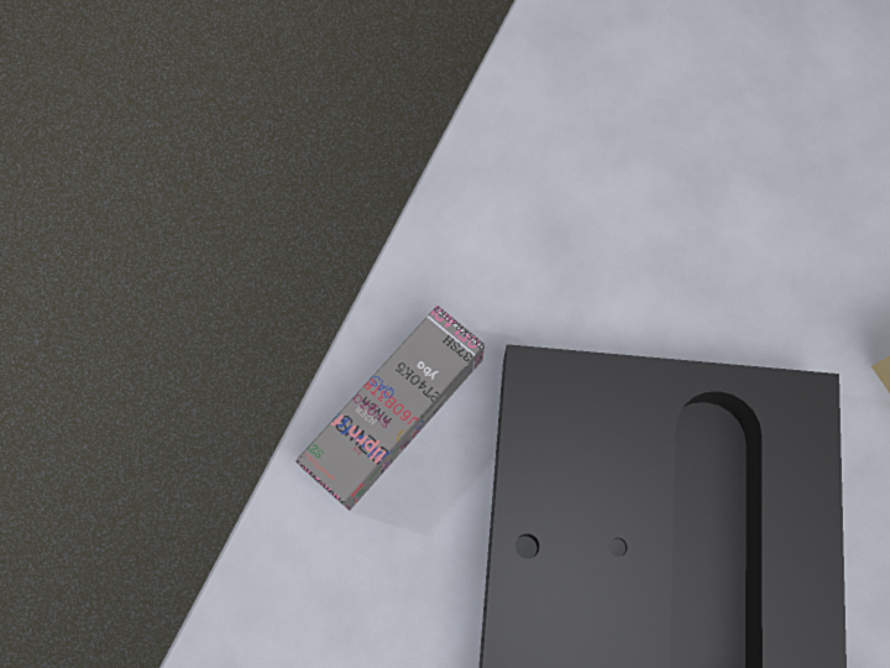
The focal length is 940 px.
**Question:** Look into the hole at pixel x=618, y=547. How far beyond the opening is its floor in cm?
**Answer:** Roughly 0.5 cm

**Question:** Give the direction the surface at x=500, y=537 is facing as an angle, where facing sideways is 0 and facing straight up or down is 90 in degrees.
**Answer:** Roughly 90°

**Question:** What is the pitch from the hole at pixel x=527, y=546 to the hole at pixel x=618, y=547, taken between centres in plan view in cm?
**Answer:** Roughly 4.7 cm

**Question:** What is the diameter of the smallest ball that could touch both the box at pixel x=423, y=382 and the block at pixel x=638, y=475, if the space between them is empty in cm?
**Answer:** Roughly 1.2 cm

